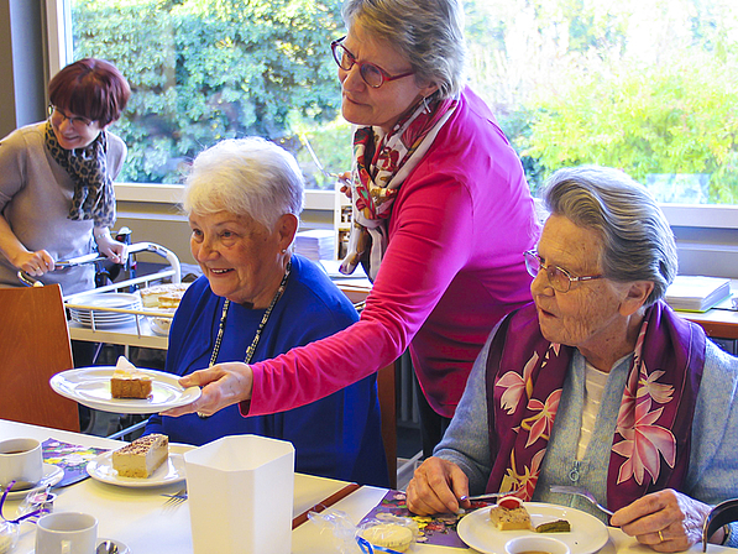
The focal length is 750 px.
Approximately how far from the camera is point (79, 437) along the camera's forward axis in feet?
5.26

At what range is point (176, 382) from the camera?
1.41 meters

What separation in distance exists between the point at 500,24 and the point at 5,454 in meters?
2.99

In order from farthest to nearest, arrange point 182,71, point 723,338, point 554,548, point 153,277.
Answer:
point 182,71
point 153,277
point 723,338
point 554,548

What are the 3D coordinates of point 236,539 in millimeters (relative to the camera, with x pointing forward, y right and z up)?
(1009, -177, -352)

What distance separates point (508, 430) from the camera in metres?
1.45

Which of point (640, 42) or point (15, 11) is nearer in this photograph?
point (640, 42)

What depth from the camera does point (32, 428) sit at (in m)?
1.67

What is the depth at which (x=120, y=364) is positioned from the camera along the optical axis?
1.43m

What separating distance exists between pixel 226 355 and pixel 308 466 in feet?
1.21

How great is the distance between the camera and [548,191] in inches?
57.3

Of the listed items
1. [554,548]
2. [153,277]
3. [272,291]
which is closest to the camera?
[554,548]

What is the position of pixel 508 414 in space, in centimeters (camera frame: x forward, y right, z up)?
(146, 27, -27)

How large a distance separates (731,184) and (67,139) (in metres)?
2.80

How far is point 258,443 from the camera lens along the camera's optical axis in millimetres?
1139

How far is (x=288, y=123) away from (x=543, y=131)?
145cm

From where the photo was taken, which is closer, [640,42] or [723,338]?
[723,338]

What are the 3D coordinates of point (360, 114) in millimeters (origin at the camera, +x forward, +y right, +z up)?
(1547, -18, 335)

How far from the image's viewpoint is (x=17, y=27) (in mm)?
4833

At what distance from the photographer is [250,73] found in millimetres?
4291

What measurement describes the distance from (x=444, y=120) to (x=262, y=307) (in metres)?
0.63

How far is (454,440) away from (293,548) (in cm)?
48

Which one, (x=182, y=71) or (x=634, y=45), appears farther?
(x=182, y=71)
